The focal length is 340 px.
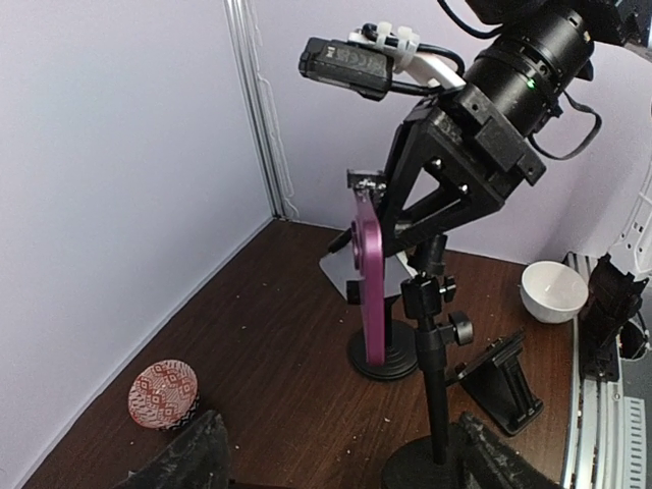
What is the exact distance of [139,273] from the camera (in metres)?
0.573

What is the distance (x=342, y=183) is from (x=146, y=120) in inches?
18.02

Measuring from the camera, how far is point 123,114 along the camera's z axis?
18.96 inches

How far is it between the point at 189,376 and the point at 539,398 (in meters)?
0.495

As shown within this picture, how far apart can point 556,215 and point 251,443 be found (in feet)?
2.237

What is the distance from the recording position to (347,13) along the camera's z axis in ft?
1.787

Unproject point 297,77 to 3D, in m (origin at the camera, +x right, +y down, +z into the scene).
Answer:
(-0.081, -0.388, 0.680)

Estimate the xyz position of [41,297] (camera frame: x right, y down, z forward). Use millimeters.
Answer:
(-463, 67, 401)

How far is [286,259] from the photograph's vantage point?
73.1cm

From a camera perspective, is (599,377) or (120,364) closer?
(599,377)

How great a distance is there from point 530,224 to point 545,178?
10.8cm

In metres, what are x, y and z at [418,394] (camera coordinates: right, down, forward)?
(0.116, 0.194, 0.441)

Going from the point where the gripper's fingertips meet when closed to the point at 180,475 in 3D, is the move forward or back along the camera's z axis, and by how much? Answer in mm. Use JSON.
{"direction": "back", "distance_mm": 34}

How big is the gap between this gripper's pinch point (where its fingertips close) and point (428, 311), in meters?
0.152

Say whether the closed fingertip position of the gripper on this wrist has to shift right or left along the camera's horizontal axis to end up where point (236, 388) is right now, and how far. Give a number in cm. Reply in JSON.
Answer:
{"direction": "left", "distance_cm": 15.1}

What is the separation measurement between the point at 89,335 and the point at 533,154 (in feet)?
2.164

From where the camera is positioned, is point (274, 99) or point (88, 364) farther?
point (274, 99)

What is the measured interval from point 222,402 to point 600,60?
2.713ft

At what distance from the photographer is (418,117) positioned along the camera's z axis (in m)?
0.179

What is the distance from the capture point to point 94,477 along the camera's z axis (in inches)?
13.98

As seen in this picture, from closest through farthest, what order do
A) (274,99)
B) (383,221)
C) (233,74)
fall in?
(383,221) → (233,74) → (274,99)

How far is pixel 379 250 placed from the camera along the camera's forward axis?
5.16 inches

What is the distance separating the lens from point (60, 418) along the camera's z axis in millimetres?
427

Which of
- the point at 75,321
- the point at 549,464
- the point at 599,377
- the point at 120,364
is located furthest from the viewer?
the point at 120,364

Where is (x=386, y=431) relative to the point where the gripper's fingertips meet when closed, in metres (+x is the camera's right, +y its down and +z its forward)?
(0.066, 0.177, 0.311)

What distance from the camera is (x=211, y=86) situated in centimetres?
63.8

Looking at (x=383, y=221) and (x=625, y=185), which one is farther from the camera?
(x=625, y=185)
